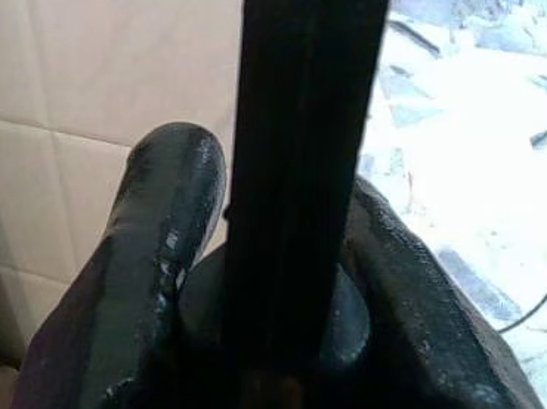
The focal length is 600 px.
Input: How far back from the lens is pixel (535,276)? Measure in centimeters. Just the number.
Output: 112.0
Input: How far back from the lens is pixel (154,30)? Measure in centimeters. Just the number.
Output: 42.0
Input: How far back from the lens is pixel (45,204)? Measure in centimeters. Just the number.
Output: 58.9
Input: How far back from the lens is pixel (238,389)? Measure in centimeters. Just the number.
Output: 6.3
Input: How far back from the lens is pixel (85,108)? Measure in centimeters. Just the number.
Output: 48.7
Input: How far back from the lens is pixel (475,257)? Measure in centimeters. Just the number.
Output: 113.3
